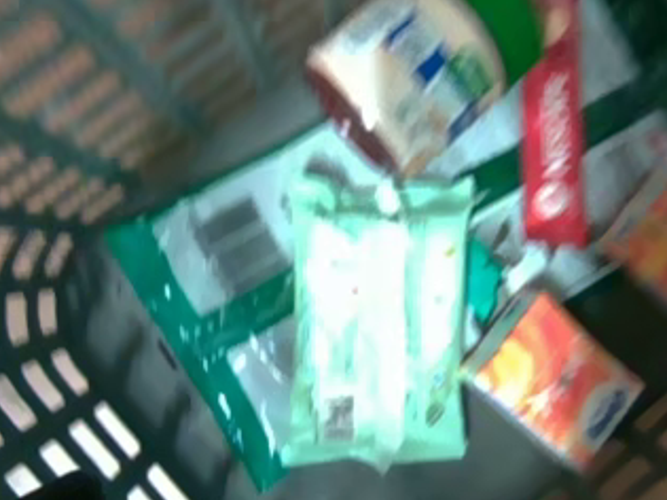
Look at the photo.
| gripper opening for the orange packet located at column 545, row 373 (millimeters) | 50 |
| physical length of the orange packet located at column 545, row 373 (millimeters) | 75 |
